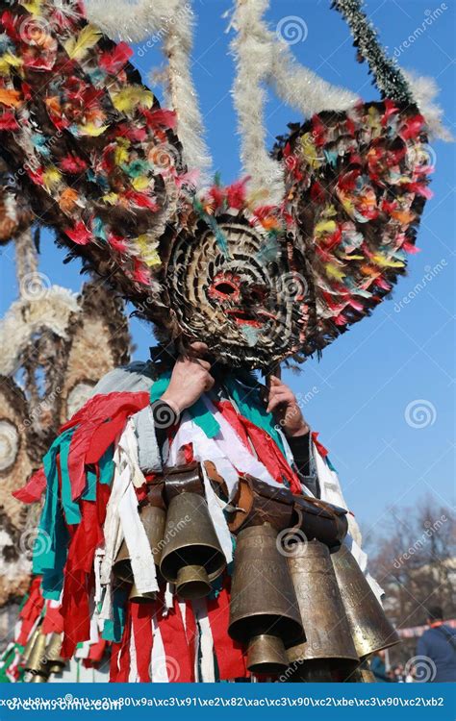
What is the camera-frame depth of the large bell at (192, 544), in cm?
298.4
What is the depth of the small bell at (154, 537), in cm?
303.9
